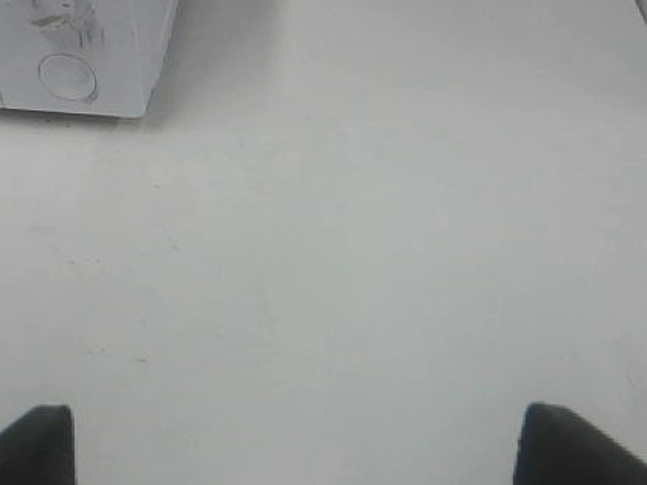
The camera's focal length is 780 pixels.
- Depth to pixel (14, 439), please.
- 10.0 centimeters
- Depth to pixel (123, 80), please.
- 49.1 centimeters
- Depth to pixel (277, 100), please.
- 56.3 centimeters
- Depth to pixel (325, 316), please.
- 43.9 centimeters
- Depth to pixel (442, 142), please.
- 54.8 centimeters
- Depth to pixel (19, 218), please.
- 46.9 centimeters
